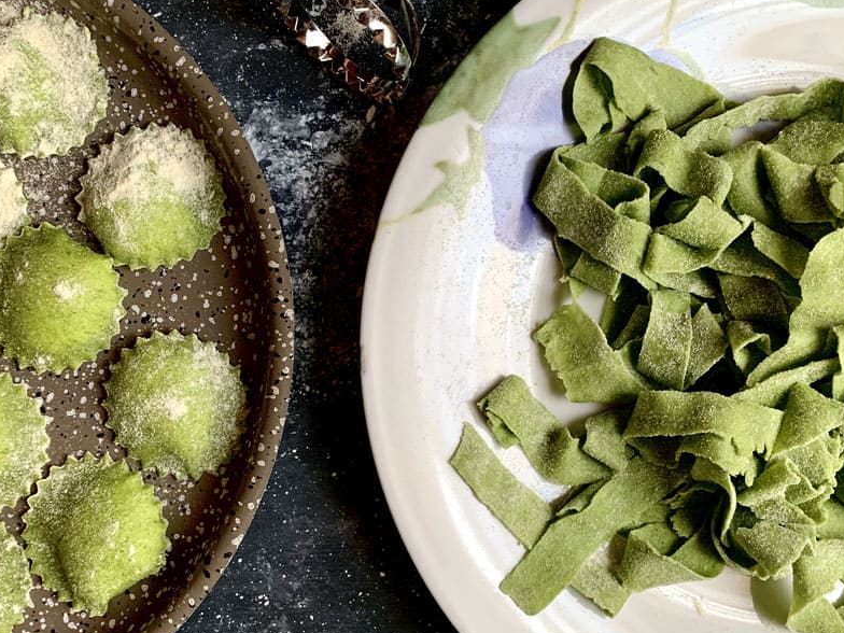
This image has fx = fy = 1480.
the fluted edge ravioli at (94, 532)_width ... 49 mm.
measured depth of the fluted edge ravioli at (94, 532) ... 500 mm.
